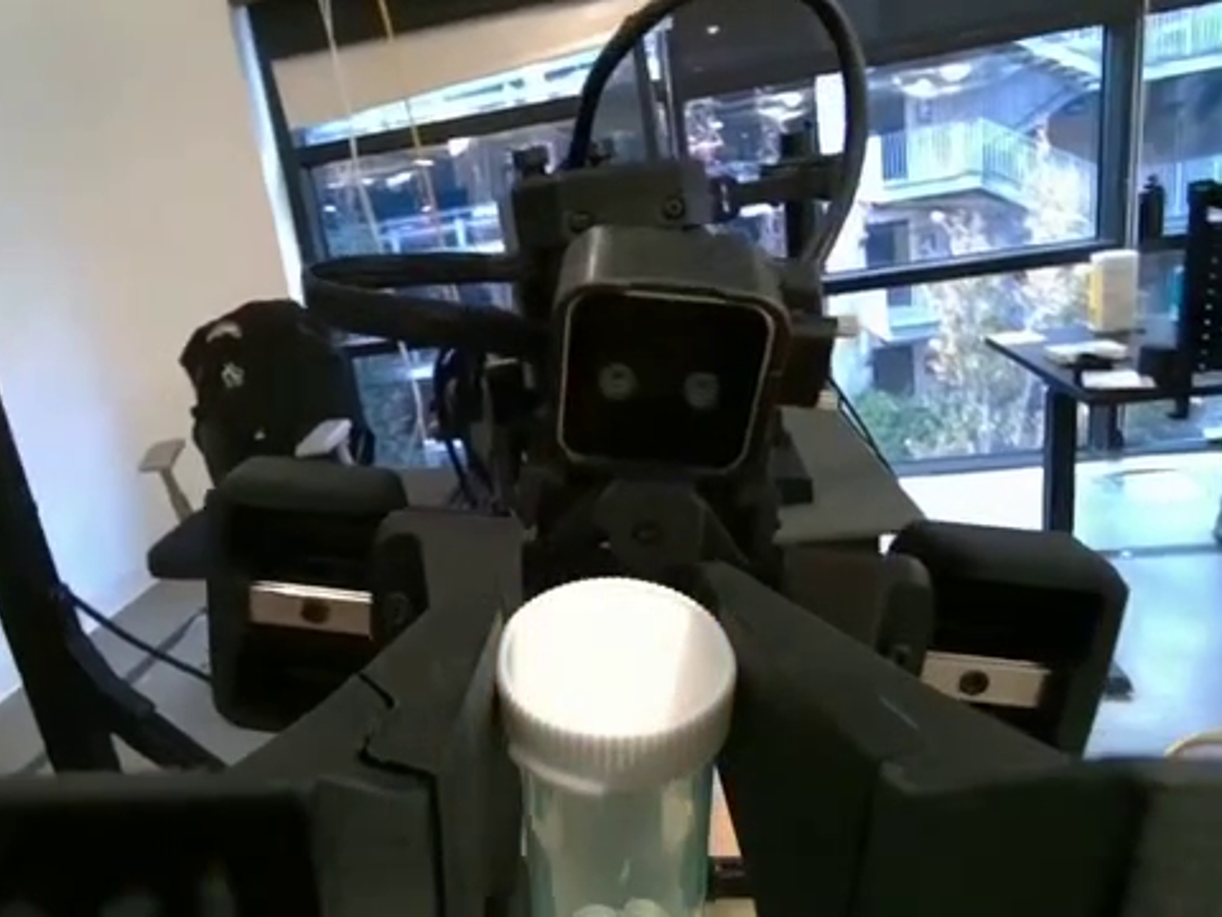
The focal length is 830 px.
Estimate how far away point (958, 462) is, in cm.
344.3
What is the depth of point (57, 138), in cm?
294.2
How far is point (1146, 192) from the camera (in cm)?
302.3
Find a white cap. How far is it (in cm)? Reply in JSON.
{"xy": [617, 671], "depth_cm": 9.0}
